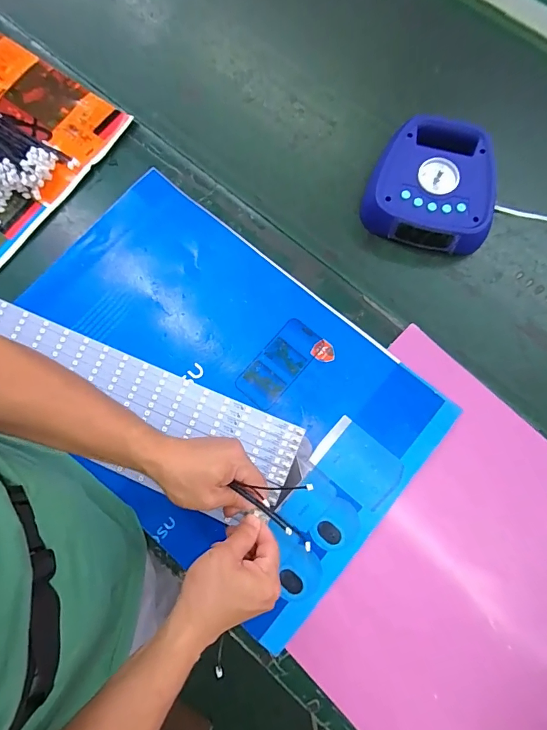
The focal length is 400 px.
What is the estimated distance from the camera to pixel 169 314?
1.694 ft

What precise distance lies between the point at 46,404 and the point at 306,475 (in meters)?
0.281

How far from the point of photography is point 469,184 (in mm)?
493

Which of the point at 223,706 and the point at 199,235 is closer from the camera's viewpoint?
the point at 199,235

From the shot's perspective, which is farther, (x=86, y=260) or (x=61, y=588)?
(x=86, y=260)

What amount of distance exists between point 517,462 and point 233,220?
456 millimetres

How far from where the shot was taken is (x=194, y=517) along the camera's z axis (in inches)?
18.03

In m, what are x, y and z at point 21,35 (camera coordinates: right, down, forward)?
(-0.370, -0.483, 0.589)

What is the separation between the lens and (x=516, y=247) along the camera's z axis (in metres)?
0.515

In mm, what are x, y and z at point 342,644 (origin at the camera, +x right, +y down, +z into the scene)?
(76, 306, 439)

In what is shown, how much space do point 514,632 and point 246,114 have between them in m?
0.717

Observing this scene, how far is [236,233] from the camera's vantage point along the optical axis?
52.4cm

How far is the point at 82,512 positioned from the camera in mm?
360

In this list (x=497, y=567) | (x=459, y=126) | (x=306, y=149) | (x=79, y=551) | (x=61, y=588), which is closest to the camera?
(x=61, y=588)

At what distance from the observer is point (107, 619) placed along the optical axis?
0.353m

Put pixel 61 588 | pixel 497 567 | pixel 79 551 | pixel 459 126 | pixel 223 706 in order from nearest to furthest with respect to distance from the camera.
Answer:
1. pixel 61 588
2. pixel 79 551
3. pixel 497 567
4. pixel 459 126
5. pixel 223 706

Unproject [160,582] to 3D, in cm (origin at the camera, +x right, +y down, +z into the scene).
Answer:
(-12.7, 24.4, 45.0)

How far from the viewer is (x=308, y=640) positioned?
441 millimetres

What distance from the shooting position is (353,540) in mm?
448

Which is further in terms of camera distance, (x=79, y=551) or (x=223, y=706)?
(x=223, y=706)

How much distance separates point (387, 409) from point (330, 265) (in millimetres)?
199

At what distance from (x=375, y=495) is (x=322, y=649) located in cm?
17.4

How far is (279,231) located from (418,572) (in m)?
0.452
